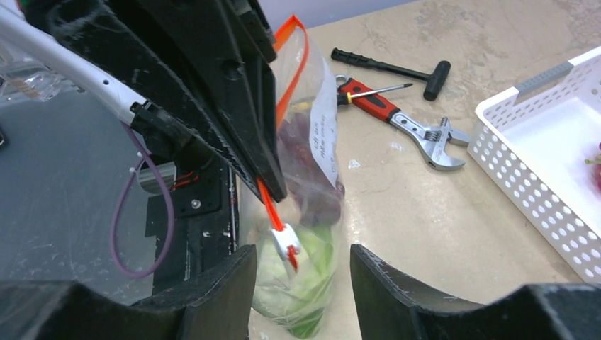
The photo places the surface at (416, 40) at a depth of 56.0 centimeters.
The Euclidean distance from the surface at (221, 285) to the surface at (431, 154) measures 39.8 centimeters.
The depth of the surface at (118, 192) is 49.1 centimeters.
